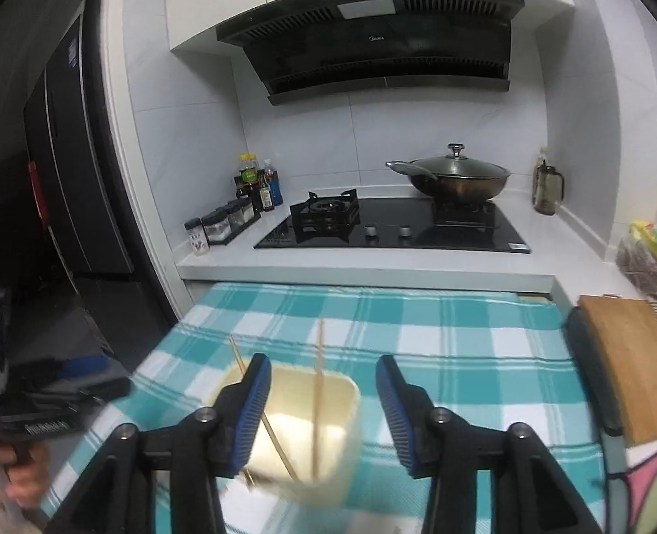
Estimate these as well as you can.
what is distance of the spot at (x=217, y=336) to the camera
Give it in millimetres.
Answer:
Close to 558 millimeters.
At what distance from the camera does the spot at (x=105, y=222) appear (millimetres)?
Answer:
That's 736 millimeters.
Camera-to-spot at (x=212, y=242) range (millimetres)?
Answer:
Around 870 millimeters.
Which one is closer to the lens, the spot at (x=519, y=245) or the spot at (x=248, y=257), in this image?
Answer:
The spot at (x=519, y=245) is closer.
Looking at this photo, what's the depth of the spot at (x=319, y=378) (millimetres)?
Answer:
Depth: 290 millimeters.
